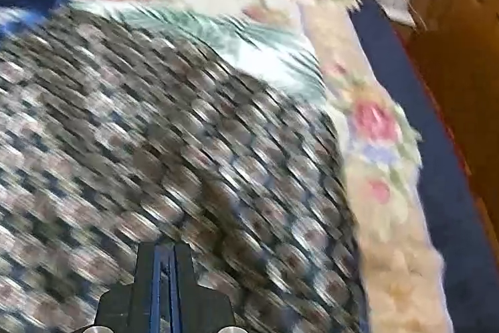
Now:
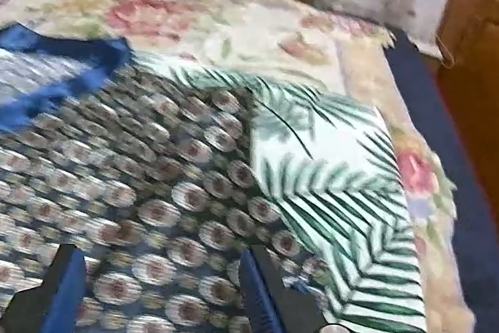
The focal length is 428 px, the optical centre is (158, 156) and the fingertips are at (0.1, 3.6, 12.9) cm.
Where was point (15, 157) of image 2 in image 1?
out of view
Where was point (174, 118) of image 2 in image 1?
[100, 44]
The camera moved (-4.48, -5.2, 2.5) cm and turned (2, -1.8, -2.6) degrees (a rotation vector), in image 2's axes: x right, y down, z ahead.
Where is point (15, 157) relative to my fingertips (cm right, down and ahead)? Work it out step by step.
Match in image 1: out of view, so can't triangulate
Depth by eye ≈ 27.7 cm
Right of the camera ≈ -9.7 cm
Down from the camera ≈ 0.1 cm
Offset = (right, down, depth) - fingertips = (-9.7, 0.1, 27.7) - (0.1, 3.6, 12.9) = (-9.8, -3.5, 14.8) cm
Between the fingers? no
